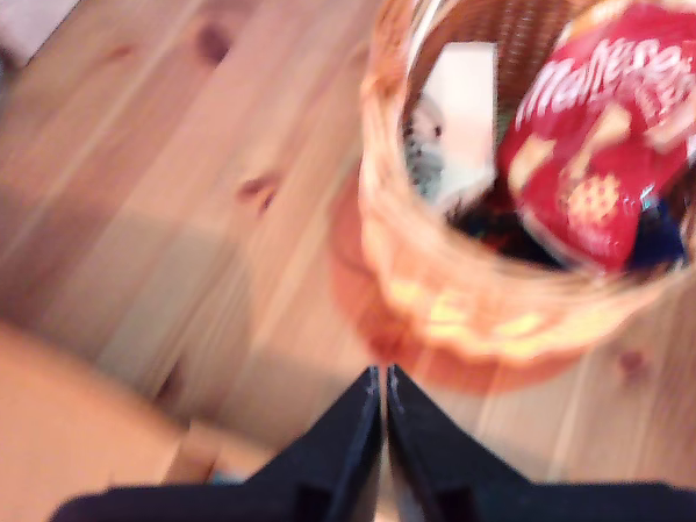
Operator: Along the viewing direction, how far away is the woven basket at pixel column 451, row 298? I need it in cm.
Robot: 27.1cm
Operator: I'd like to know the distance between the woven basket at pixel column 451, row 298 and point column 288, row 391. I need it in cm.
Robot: 12.4cm
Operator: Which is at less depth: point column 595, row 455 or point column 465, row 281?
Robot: point column 465, row 281
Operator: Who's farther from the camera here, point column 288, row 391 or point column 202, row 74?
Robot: point column 202, row 74
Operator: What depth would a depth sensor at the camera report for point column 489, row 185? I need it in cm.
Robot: 28.9cm
